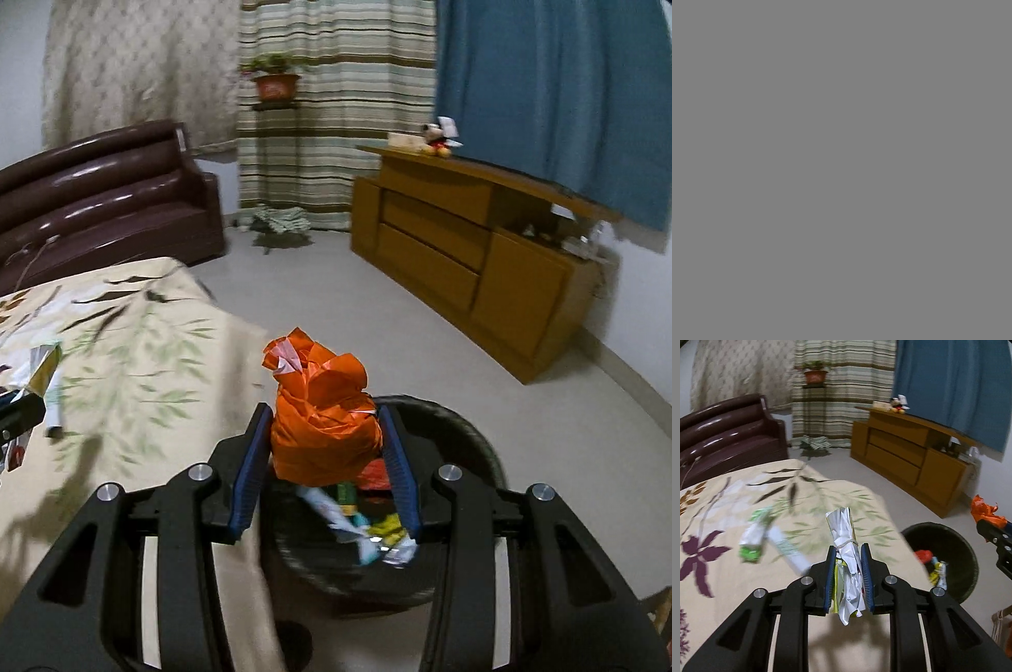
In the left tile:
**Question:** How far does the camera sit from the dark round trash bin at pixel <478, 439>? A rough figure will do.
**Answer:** 316 millimetres

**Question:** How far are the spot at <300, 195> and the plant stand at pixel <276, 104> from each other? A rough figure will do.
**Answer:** 693 millimetres

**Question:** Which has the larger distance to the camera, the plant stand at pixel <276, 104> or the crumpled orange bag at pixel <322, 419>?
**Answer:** The plant stand

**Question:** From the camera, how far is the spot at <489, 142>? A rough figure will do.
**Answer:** 1315 millimetres

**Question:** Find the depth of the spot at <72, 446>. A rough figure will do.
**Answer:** 172 millimetres

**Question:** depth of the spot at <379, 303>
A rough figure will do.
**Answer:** 1492 millimetres

